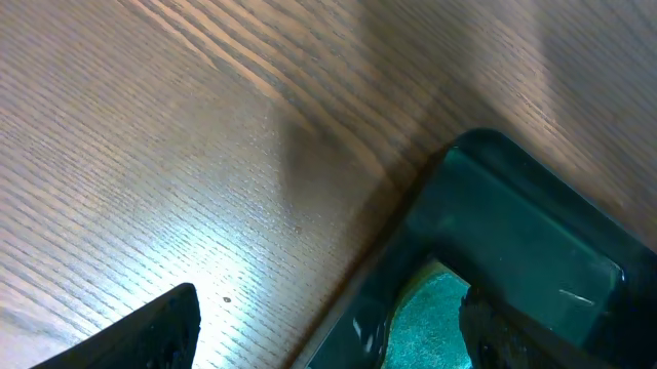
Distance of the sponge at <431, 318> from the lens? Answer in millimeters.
195 millimeters

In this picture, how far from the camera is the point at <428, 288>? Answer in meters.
0.194 meters

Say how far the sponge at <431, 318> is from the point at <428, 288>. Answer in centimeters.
1.8 centimeters

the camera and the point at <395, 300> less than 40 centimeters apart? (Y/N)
Y

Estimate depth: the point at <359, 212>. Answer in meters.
0.219 meters

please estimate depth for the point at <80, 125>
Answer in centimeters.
19.6 centimeters

